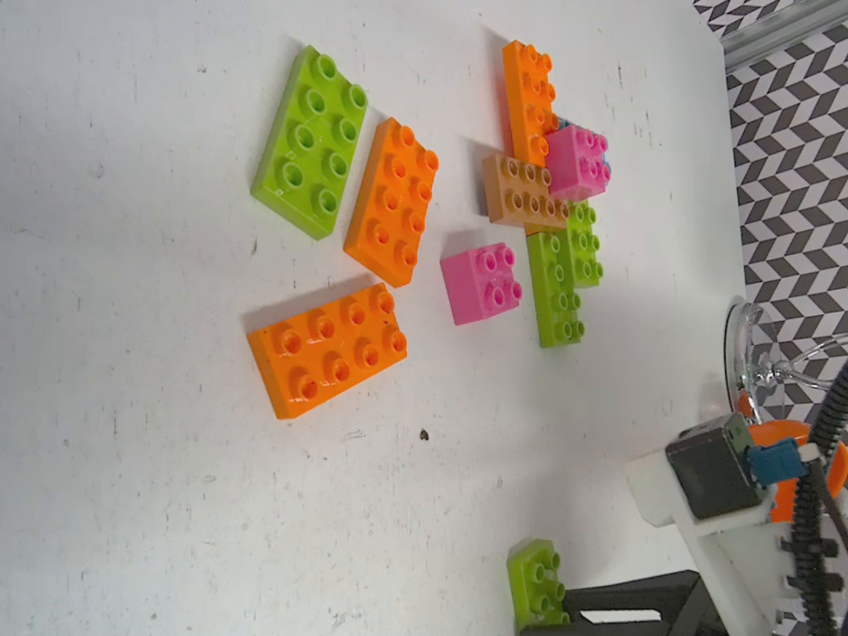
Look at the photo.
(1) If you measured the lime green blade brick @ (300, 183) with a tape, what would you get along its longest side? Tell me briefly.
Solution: 2.5 in end to end.
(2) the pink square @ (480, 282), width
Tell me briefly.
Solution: 1.4 in
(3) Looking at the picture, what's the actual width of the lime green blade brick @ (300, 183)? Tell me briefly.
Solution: 1.4 in or so.
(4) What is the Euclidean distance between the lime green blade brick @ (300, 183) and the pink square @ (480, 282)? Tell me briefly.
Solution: Just about 4.0 in.
